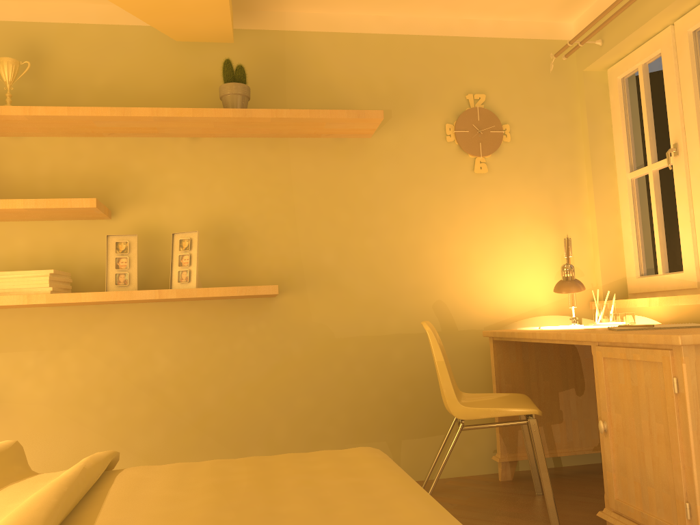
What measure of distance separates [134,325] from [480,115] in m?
2.05

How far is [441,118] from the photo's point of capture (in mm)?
3206

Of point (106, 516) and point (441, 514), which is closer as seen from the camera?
point (441, 514)

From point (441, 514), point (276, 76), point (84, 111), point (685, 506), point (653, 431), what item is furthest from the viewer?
point (276, 76)

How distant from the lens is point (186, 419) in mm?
2833

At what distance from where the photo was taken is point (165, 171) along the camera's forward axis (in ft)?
9.63

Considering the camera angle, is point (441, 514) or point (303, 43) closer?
point (441, 514)

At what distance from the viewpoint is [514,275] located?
3.19 metres

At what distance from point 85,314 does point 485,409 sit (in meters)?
1.84

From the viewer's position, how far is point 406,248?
3.10 m

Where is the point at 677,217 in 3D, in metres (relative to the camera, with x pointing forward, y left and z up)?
(2.86, -1.54, 0.21)

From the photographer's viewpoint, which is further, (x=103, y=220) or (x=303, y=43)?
(x=303, y=43)

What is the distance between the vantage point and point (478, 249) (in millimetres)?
3167

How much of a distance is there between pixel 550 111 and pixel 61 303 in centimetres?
264

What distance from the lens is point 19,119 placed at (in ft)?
8.58

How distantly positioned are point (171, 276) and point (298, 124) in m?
0.92

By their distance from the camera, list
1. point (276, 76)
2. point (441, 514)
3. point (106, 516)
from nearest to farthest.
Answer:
point (441, 514), point (106, 516), point (276, 76)

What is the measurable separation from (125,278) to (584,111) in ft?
8.30

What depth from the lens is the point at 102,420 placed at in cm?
277

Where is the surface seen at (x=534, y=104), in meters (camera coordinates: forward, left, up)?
(3.31, -1.00, 0.86)

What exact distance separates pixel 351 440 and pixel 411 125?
64.2 inches

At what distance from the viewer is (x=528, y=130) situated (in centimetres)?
329

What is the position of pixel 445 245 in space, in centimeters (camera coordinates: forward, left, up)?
(314, -49, 9)
